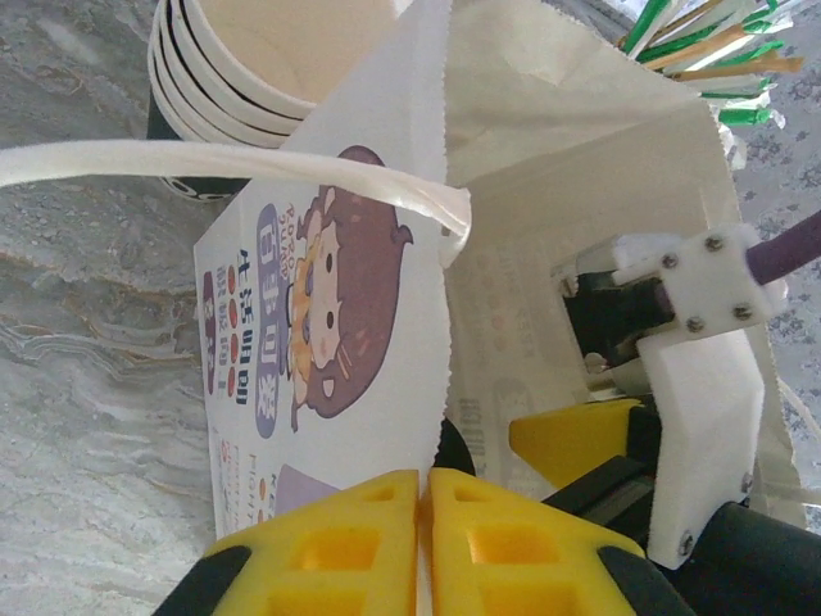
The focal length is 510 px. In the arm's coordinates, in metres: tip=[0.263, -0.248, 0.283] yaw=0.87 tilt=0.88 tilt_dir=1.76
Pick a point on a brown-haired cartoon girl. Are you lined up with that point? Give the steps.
Brown-haired cartoon girl: at (347, 279)
Where the gripper would land, going straight down: (158, 436)
Gap right in the image ≈ 0.004 m
Gap up in the image ≈ 0.051 m
Image right, in the arm's axes = (cos(yaw), sin(yaw)) = (cos(0.87), sin(0.87)) = (0.645, 0.764)
Image up, in the arm's axes = (-sin(yaw), cos(yaw)) = (-0.764, 0.645)
Move = gap right * image right + gap up * image up = 0.004 * (0.645, 0.764) + 0.051 * (-0.764, 0.645) = (-0.036, 0.036) m
Goal = tip + move = (0.263, -0.248) + (-0.036, 0.036) = (0.227, -0.212) m
Distance to move = sqrt((-0.036)^2 + 0.036^2) = 0.051 m
Lined up (within 0.02 m)? 0.051 >= 0.02, so no
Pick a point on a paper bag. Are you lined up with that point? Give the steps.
Paper bag: at (343, 339)
Where the gripper would land, going straight down: (158, 436)
Gap right in the image ≈ 0.006 m
Gap up in the image ≈ 0.035 m
Image right, in the arm's axes = (cos(yaw), sin(yaw)) = (cos(0.87), sin(0.87)) = (0.645, 0.764)
Image up, in the arm's axes = (-sin(yaw), cos(yaw)) = (-0.764, 0.645)
Move = gap right * image right + gap up * image up = 0.006 * (0.645, 0.764) + 0.035 * (-0.764, 0.645) = (-0.023, 0.027) m
Goal = tip + move = (0.263, -0.248) + (-0.023, 0.027) = (0.240, -0.221) m
Distance to move = sqrt((-0.023)^2 + 0.027^2) = 0.035 m
Lined up (within 0.02 m)? 0.035 >= 0.02, so no
